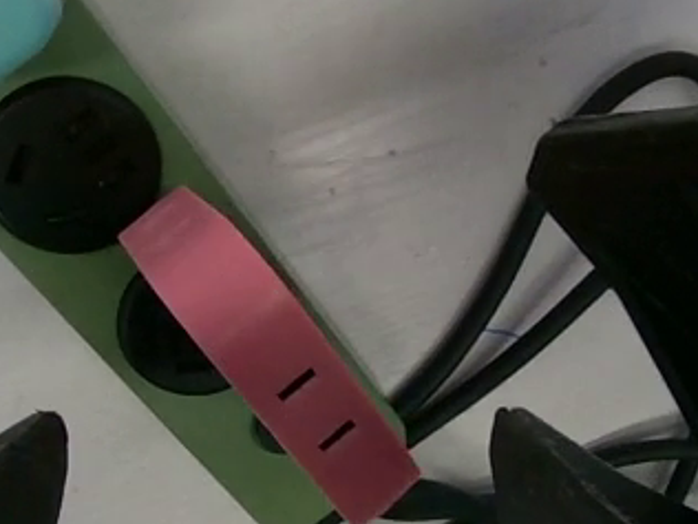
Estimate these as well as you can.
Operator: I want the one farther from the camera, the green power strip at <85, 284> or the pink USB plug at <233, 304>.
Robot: green power strip
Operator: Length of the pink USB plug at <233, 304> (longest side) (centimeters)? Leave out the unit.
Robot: 7.0
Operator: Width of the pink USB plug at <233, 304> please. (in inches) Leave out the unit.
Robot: 0.6
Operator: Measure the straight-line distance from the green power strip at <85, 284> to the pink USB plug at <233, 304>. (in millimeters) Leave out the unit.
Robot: 65
